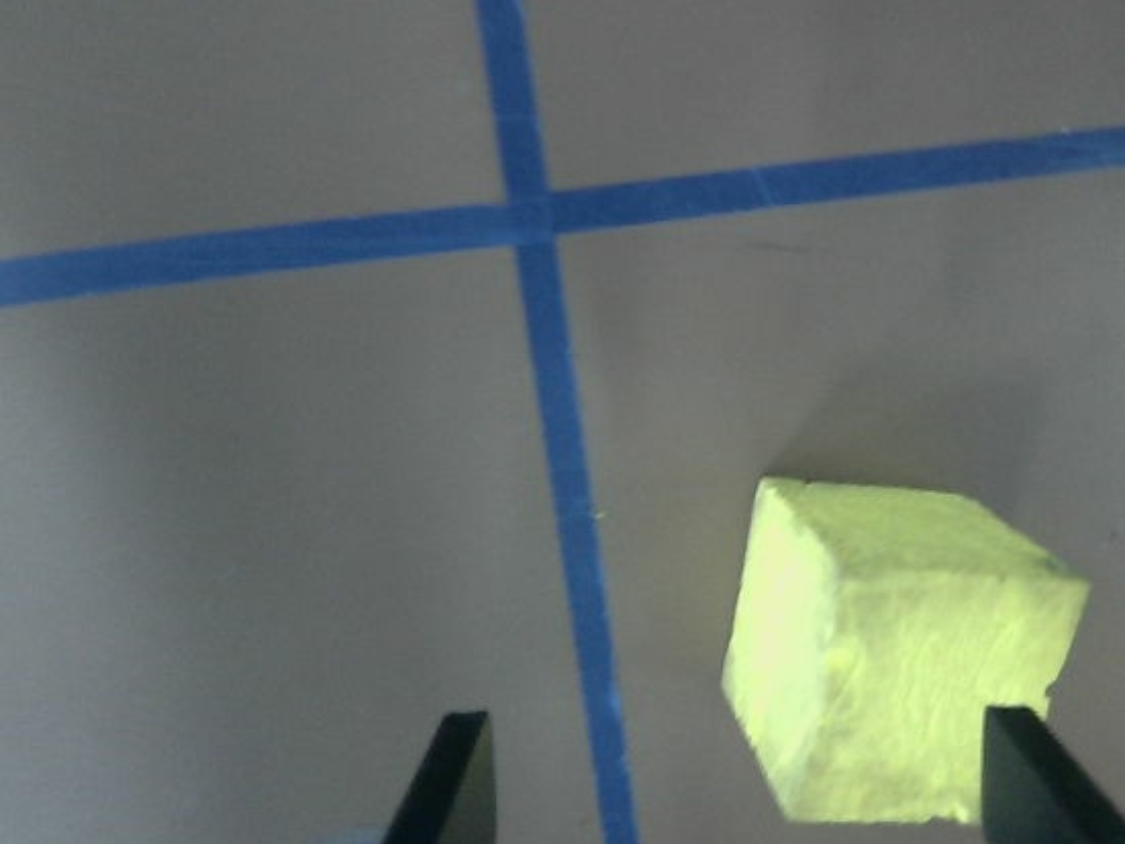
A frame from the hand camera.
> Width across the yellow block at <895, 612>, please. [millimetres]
about 77 millimetres
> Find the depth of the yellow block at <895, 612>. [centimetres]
about 19.7 centimetres
